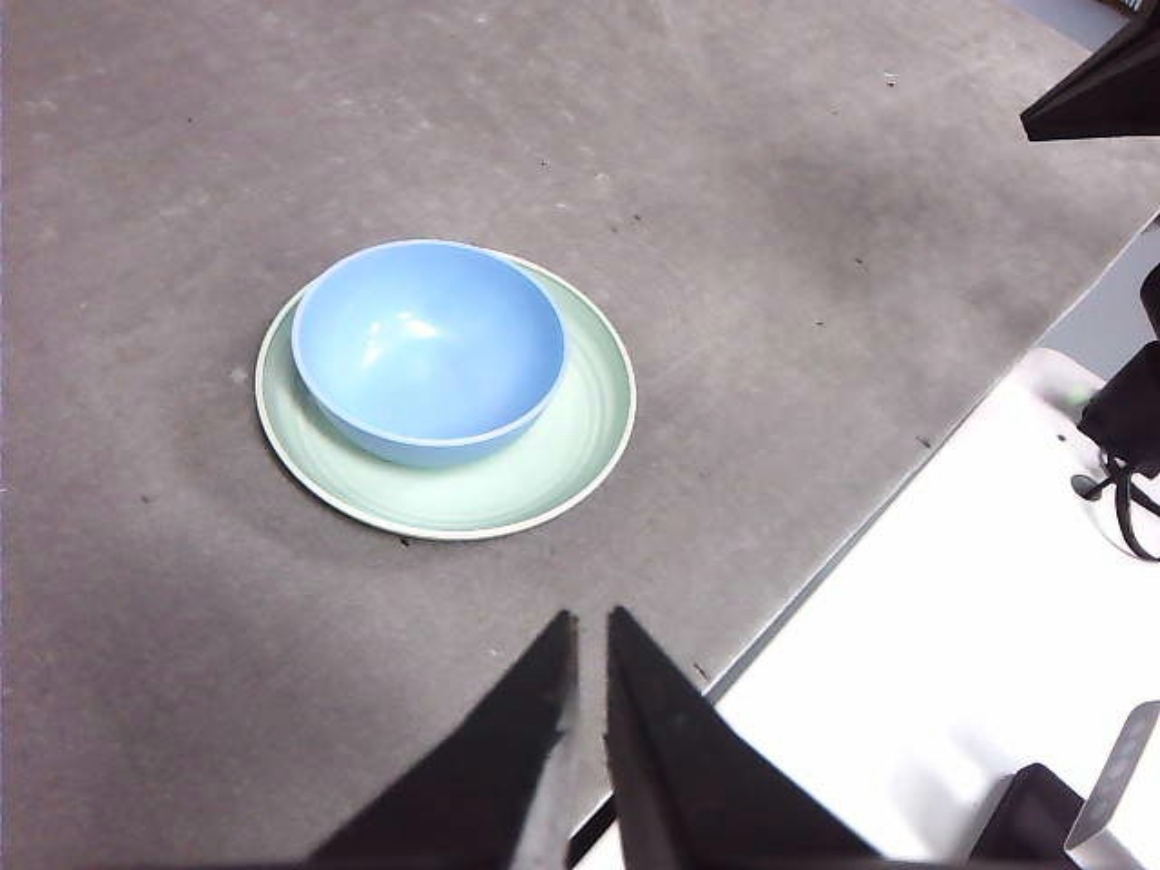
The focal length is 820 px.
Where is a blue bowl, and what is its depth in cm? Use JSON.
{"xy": [428, 345], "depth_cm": 47.2}
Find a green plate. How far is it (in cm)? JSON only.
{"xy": [526, 484], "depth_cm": 43.7}
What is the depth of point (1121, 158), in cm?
76.2
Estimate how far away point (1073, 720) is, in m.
0.422
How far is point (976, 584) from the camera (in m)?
0.459
